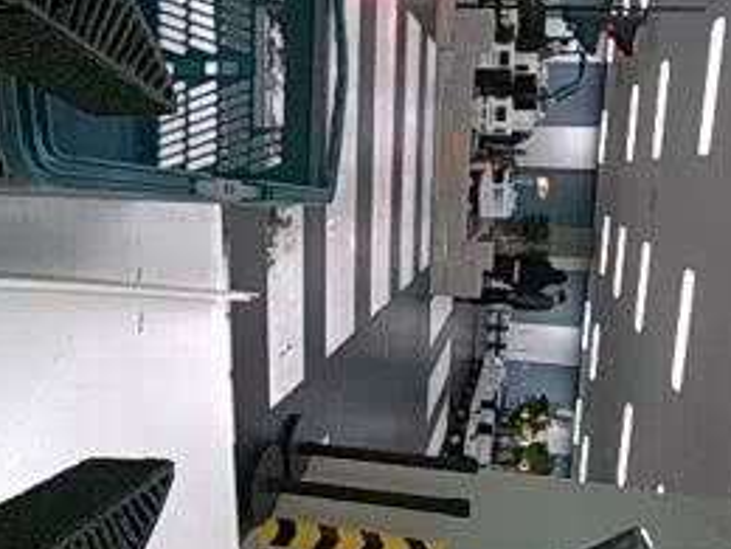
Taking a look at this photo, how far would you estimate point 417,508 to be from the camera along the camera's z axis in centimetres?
238.4

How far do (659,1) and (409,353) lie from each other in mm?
6215

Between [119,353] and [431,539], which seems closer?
[119,353]

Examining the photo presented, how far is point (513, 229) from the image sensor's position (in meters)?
12.704

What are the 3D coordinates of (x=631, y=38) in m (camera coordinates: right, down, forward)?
(2.573, -2.288, 5.768)

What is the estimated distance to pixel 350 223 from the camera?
11.927ft

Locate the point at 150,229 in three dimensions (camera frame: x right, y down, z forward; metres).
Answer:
(-0.177, -0.037, 0.516)

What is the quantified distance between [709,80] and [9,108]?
6.610 meters

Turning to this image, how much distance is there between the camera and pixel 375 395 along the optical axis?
4.520m

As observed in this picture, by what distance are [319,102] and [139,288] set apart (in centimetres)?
19.3

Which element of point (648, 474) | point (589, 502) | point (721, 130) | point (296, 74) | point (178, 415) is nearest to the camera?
point (296, 74)

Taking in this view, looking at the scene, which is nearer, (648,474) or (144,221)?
(144,221)

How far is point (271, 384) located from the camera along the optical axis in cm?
266.2

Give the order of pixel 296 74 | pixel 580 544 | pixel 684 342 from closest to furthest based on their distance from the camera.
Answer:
1. pixel 296 74
2. pixel 580 544
3. pixel 684 342

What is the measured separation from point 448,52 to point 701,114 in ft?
8.712

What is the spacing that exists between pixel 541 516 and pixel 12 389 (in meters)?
2.683

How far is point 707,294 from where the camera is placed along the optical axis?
5.369m

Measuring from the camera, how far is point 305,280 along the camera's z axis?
2.978m

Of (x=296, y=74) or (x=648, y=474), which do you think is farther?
(x=648, y=474)

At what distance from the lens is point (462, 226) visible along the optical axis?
7037 mm

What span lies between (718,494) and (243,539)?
3.980 meters

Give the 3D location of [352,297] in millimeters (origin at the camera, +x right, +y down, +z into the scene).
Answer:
(-71, 140, 3763)

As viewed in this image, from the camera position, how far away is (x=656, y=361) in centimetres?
714.2
